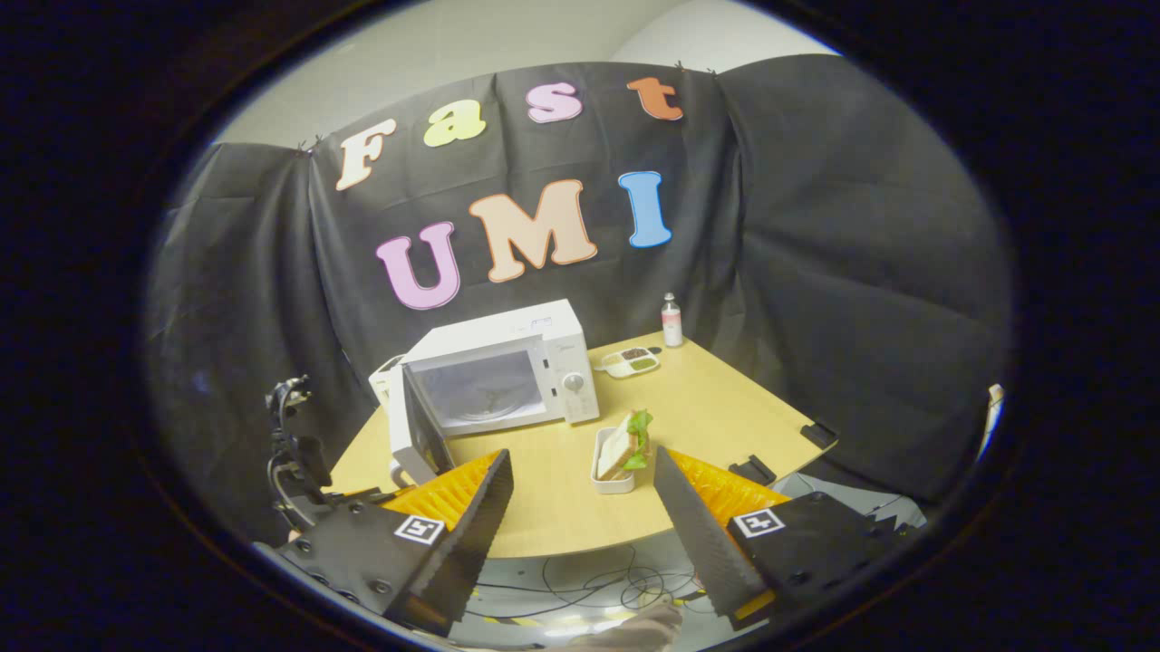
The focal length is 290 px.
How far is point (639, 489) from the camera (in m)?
0.42
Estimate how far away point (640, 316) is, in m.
1.01
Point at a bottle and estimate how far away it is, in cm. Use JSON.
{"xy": [671, 320], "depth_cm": 87.1}
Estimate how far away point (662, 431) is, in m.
0.56
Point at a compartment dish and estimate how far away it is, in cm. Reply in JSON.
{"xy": [633, 362], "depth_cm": 85.6}
